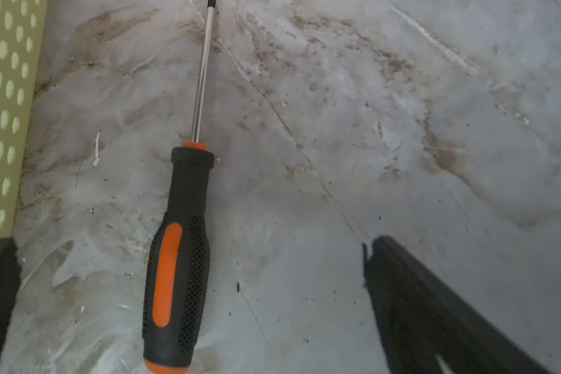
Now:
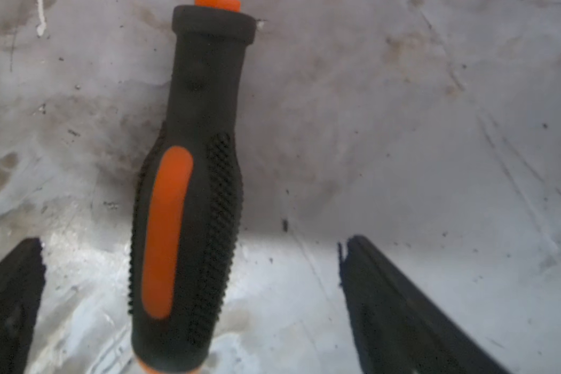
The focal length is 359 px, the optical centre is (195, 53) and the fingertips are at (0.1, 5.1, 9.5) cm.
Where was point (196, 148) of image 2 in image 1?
[184, 223]
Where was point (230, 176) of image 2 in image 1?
[202, 240]
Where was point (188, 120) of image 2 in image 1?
[179, 209]
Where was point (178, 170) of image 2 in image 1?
[174, 234]
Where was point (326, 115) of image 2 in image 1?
[257, 212]
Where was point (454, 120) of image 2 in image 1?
[329, 215]
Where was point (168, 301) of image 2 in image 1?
[168, 314]
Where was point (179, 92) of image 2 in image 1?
[174, 196]
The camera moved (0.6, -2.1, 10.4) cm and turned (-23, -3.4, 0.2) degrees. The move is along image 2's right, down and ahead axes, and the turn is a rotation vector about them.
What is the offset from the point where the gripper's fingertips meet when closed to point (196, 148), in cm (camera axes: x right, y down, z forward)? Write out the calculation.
In image 1: (184, 223)
Lens distortion: small, but non-square pixels can throw off triangulation
Estimated depth ≈ 9.7 cm
Right of the camera ≈ 0.0 cm
Down from the camera ≈ 2.4 cm
Offset = (right, down, depth) − fingertips = (0.0, 2.4, 9.7) − (0.1, 5.1, 9.5) = (-0.1, -2.7, 0.2) cm
Between the fingers? no
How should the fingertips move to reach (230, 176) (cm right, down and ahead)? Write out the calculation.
In image 1: (202, 240)
Lens distortion: small, but non-square pixels can throw off triangulation
Estimated depth ≈ 9.8 cm
Right of the camera ≈ 1.0 cm
Down from the camera ≈ 3.1 cm
Offset = (right, down, depth) − fingertips = (1.0, 3.1, 9.8) − (0.1, 5.1, 9.5) = (0.9, -2.0, 0.3) cm
Between the fingers? maybe
